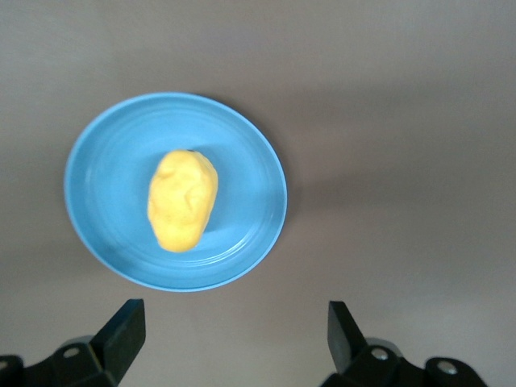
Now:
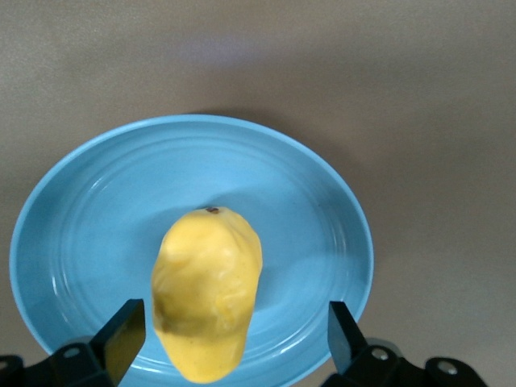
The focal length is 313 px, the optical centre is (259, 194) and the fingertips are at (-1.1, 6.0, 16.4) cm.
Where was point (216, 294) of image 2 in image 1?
[186, 194]
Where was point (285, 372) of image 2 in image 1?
[222, 277]
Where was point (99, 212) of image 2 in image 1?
[121, 149]
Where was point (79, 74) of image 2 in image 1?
[121, 62]
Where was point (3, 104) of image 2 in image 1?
[73, 75]
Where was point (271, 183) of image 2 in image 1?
[229, 143]
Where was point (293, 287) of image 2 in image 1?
[237, 220]
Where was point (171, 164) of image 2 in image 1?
[168, 123]
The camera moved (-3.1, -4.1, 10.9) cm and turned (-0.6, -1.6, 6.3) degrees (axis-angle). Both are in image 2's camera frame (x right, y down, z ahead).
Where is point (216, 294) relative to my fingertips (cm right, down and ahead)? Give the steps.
Match in image 1: (186, 194)
Lens distortion: small
With the camera's turn undone = (186, 194) rotated by (0.6, 1.6, -6.3) degrees = (195, 198)
Parallax in y = 198 − 294 = -96 px
Pixels from centre = 198 − 194 = 4 px
Depth = (focal length × move down − pixels from centre × move ahead) ÷ parallax = (313 × (-4.1) − 4 × 10.9) ÷ (-96) = (-1283.3 − 43.6) ÷ (-96) = -1326.9 ÷ (-96) = 13.8 cm
Right of the camera = (x − centre x) × depth ÷ focal length = (216 − 259) × 13.8 ÷ 313 = -1.9 cm
Down from the camera = (y − centre y) × depth ÷ focal length = (294 − 194) × 13.8 ÷ 313 = 4.4 cm
Offset = (right, down, depth) − fingertips = (-1.9, 4.4, 13.8) − (-1.1, 6.0, 16.4) = (-0.8, -1.6, -2.6) cm
Between the fingers? no
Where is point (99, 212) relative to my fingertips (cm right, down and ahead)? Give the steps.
Match in image 1: (121, 149)
Lens distortion: small
With the camera's turn undone = (121, 149) rotated by (0.6, 1.6, -6.3) degrees = (127, 161)
Parallax in y = 161 − 212 = -51 px
Pixels from centre = 161 − 194 = -33 px
Depth = (focal length × move down − pixels from centre × move ahead) ÷ parallax = (313 × (-4.1) − (-33) × 10.9) ÷ (-51) = (-1283.3 − (-359.7)) ÷ (-51) = -923.6 ÷ (-51) = 18.1 cm
Right of the camera = (x − centre x) × depth ÷ focal length = (99 − 259) × 18.1 ÷ 313 = -9.3 cm
Down from the camera = (y − centre y) × depth ÷ focal length = (212 − 194) × 18.1 ÷ 313 = 1.0 cm
Offset = (right, down, depth) − fingertips = (-9.3, 1.0, 18.1) − (-1.1, 6.0, 16.4) = (-8.2, -5.0, 1.7) cm
Between the fingers? no
